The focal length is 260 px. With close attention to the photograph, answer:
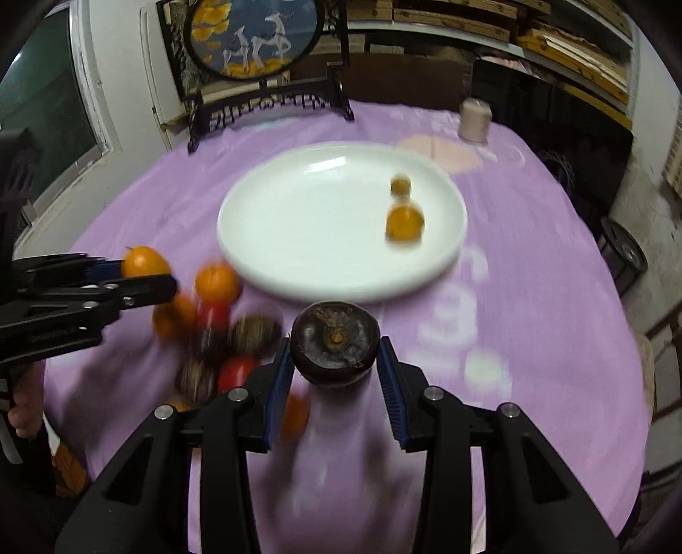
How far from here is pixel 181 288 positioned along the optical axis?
0.227 meters

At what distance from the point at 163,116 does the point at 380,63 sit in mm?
1195

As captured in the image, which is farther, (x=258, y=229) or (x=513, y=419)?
(x=258, y=229)

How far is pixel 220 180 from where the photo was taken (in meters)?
0.357

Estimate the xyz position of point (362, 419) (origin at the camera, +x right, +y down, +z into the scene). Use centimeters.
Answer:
(1.6, 9.3, 15.6)

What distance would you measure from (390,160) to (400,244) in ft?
0.479

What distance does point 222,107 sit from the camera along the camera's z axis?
480 millimetres

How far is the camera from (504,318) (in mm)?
190

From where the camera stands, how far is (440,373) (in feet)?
0.556

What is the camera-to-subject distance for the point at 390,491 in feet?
0.397

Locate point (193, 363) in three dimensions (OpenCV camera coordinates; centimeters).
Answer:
(-10.6, 6.2, 16.4)

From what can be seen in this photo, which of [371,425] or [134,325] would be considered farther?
[134,325]

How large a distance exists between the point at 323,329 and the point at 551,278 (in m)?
0.253

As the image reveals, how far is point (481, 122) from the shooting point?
0.395 metres

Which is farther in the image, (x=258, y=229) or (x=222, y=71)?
(x=222, y=71)

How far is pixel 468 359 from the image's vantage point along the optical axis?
17.3cm

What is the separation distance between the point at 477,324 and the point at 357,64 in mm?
1243
